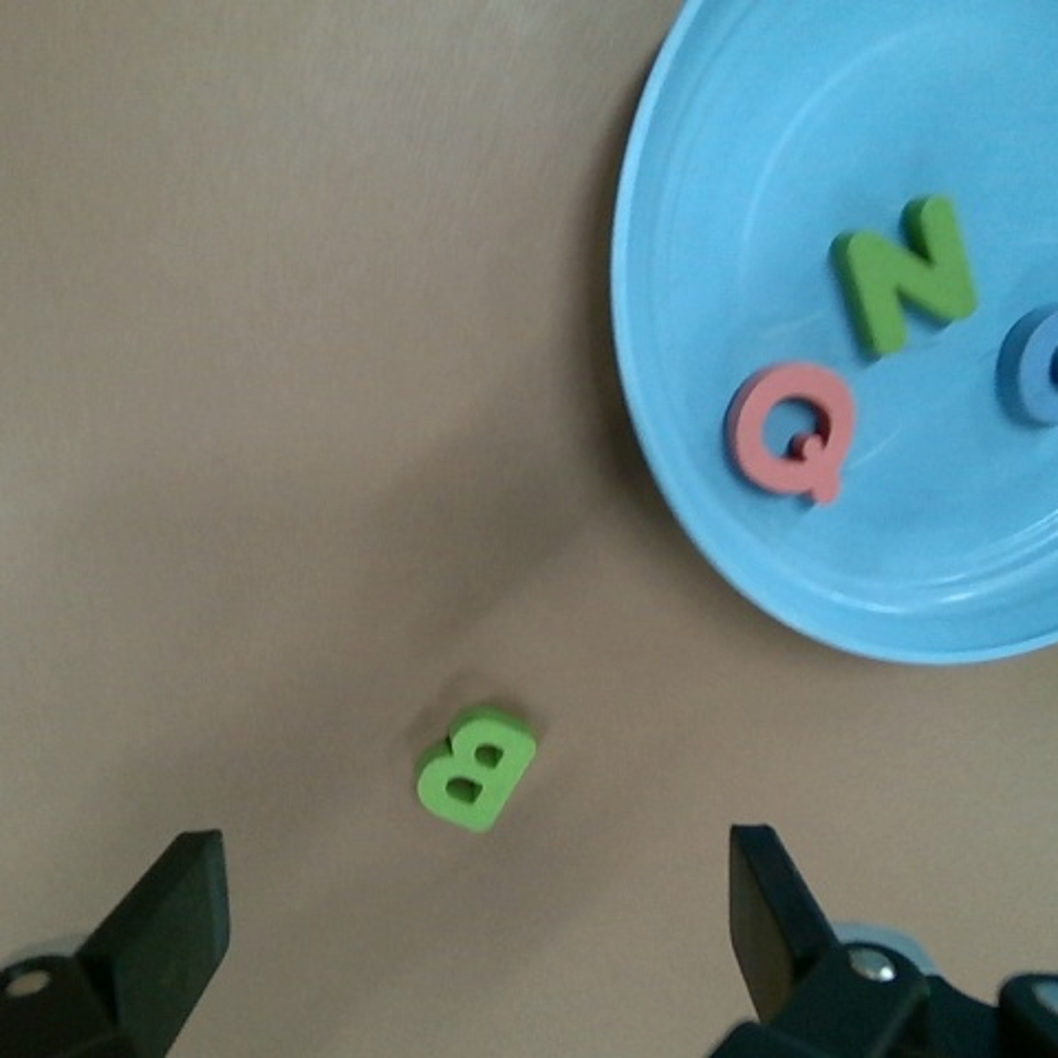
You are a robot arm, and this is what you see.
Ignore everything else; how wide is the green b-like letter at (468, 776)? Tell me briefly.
roughly 23 millimeters

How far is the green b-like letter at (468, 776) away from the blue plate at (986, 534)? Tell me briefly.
Estimated: 159 millimeters.

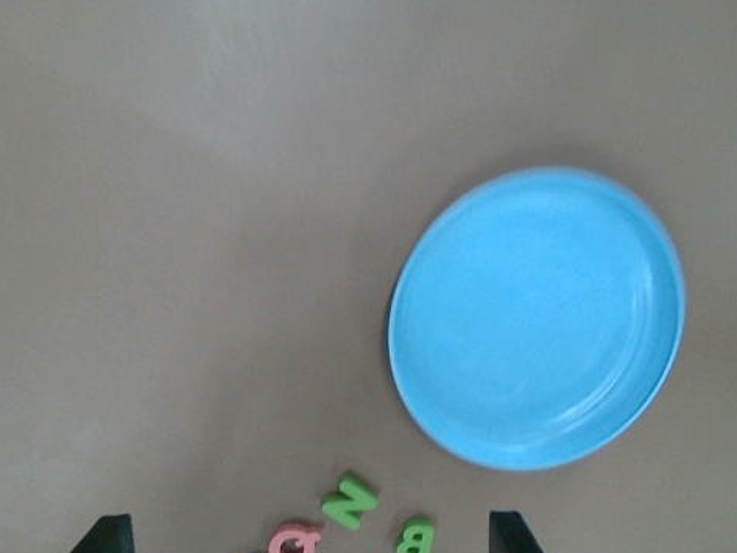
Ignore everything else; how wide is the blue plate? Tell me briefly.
roughly 198 millimeters

